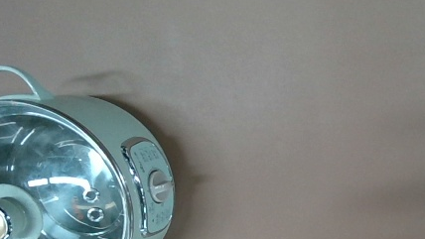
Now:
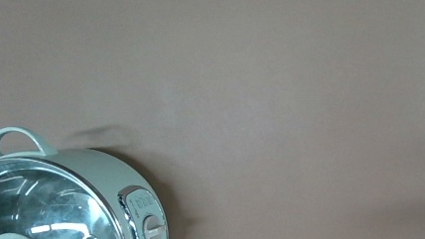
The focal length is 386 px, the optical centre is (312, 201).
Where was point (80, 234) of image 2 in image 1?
[81, 188]
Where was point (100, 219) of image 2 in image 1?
[102, 173]
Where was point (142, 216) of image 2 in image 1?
[147, 171]
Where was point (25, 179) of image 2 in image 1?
[20, 127]
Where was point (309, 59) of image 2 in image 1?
[333, 1]
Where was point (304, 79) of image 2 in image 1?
[326, 25]
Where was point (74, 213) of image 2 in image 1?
[74, 165]
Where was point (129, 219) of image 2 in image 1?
[134, 174]
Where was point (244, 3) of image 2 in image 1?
out of view
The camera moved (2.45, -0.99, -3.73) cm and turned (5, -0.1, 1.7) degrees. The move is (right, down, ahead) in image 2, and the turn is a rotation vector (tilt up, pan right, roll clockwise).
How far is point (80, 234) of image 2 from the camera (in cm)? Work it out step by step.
In image 1: (81, 188)
Lens distortion: small
Without the rotation = (81, 188) rotated by (-5, 0.1, -1.7) degrees = (82, 229)
Disparity in y = 229 - 234 = -5 px, too small to triangulate
Depth ~ 50.9 cm
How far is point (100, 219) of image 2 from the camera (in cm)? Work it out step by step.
In image 1: (102, 173)
Lens distortion: small
Without the rotation = (102, 173) rotated by (-5, 0.1, -1.7) degrees = (103, 213)
Disparity in y = 213 - 219 = -6 px, too small to triangulate
Depth ~ 49.2 cm
